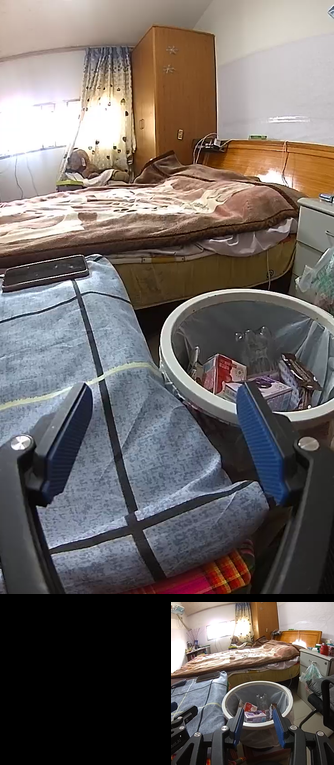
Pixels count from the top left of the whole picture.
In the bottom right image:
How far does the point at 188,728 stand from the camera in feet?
0.686

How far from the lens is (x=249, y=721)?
0.274 m

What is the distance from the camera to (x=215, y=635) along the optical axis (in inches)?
99.99

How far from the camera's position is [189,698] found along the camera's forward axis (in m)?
0.355

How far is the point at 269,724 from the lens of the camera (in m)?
0.208

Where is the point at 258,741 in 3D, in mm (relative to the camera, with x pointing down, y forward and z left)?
(177, 242, -16)

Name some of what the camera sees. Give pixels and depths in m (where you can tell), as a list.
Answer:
- round white trash bin [257, 724]: 0.212 m
- bed [237, 660]
- tall wooden wardrobe [265, 616]: 1.867 m
- clear plastic bottle [261, 700]
- white nightstand [320, 661]: 0.609 m
- pink-and-white carton [250, 706]: 0.364 m

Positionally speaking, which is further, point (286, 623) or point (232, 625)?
point (232, 625)

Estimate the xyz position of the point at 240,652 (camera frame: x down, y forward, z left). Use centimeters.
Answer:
(-55.1, 160.8, 21.7)

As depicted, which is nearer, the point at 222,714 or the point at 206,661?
the point at 222,714

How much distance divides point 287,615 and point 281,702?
2061 millimetres

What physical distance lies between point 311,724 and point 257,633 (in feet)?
7.570

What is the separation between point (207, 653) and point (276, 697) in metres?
2.655

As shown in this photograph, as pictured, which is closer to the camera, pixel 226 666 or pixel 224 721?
pixel 224 721

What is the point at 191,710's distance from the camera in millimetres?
125

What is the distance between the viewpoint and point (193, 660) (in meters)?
1.524

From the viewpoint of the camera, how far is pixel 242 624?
2483 millimetres

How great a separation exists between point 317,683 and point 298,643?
1.190 metres
